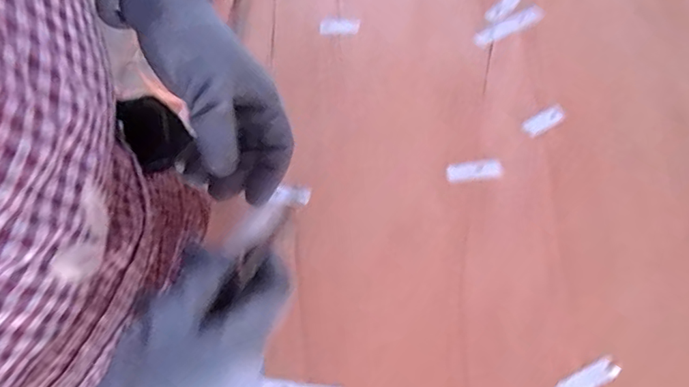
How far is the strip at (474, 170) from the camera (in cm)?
42.7
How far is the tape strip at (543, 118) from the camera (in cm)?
44.1
